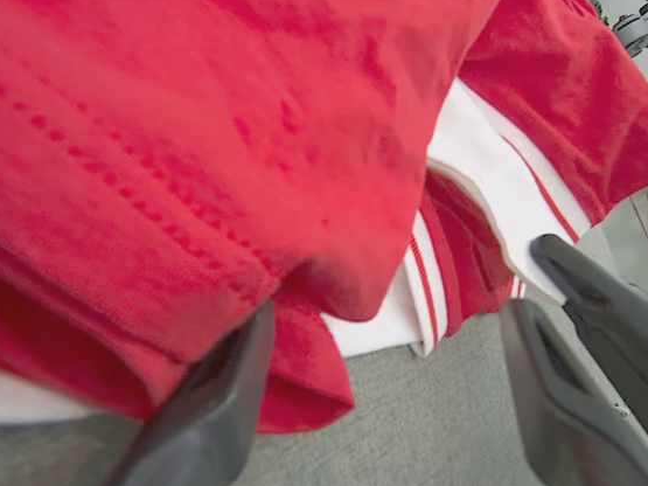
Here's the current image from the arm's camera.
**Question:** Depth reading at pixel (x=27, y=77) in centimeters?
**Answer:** 6.5 cm

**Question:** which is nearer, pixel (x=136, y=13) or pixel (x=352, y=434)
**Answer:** Pixel (x=136, y=13)

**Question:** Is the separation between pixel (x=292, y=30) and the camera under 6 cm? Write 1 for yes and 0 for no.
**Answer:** 0

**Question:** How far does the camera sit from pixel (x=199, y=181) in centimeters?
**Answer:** 7.3 cm

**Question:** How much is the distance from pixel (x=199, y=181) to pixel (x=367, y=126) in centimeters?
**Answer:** 4.4 cm

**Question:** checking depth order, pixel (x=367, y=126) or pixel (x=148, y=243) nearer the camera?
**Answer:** Pixel (x=148, y=243)

